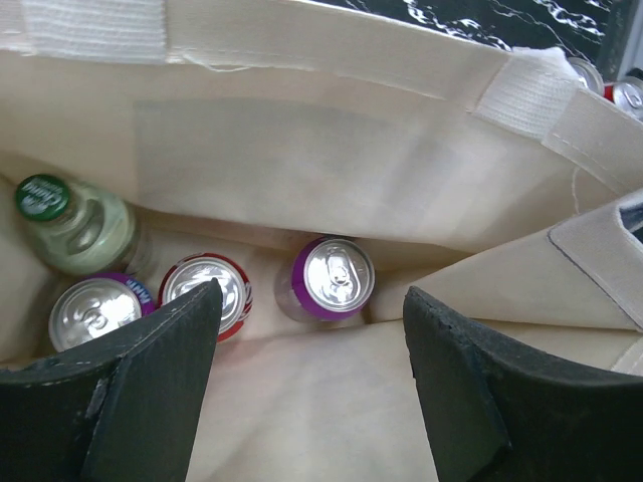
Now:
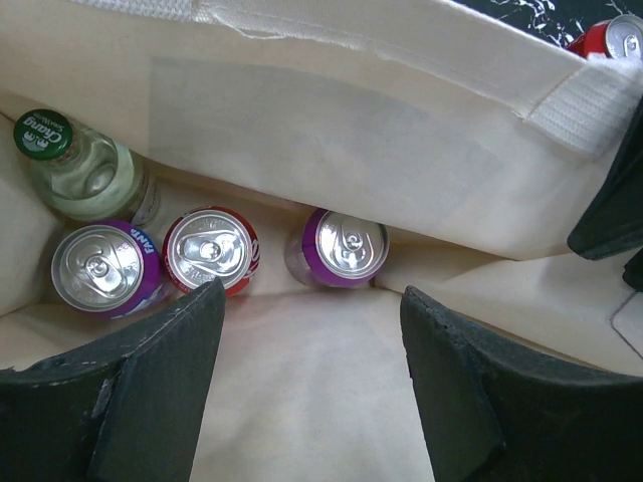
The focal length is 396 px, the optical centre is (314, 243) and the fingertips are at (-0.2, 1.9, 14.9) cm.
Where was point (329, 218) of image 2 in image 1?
[315, 255]
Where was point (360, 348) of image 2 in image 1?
[352, 377]
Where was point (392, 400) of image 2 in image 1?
[388, 420]
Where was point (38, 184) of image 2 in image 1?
[35, 243]
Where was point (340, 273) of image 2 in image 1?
[329, 307]
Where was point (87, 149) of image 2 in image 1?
[81, 206]
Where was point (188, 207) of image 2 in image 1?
[181, 255]
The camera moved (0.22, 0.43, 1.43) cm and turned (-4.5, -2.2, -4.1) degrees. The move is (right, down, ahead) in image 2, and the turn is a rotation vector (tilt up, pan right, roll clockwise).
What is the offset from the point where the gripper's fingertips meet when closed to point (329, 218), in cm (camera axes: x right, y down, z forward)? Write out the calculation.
In image 1: (315, 255)
Lens distortion: small
Corrected for the turn = (315, 255) rotated by (4.5, 2.2, 4.1) degrees = (330, 224)
Parallax in y = 224 − 218 = 6 px, too small to triangulate
Depth ≈ 27.4 cm
Right of the camera = (x − centre x) × depth / focal length = (329 − 314) × 27.4 / 396 = 1.0 cm
Down from the camera = (y − centre y) × depth / focal length = (218 − 243) × 27.4 / 396 = -1.7 cm
Offset = (right, down, depth) − fingertips = (1.0, -1.7, 27.4) − (-0.2, 1.9, 14.9) = (1.2, -3.6, 12.5) cm
Between the fingers? no
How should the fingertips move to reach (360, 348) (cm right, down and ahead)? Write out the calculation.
In image 1: (352, 377)
Lens distortion: small
Corrected for the turn = (352, 377) rotated by (4.5, 2.2, 4.1) degrees = (358, 346)
Parallax in x = 358 − 360 = -2 px, too small to triangulate
Depth ≈ 25.6 cm
Right of the camera = (x − centre x) × depth / focal length = (360 − 314) × 25.6 / 396 = 3.0 cm
Down from the camera = (y − centre y) × depth / focal length = (348 − 243) × 25.6 / 396 = 6.8 cm
Offset = (right, down, depth) − fingertips = (3.0, 6.8, 25.6) − (-0.2, 1.9, 14.9) = (3.2, 4.9, 10.7) cm
Between the fingers? no
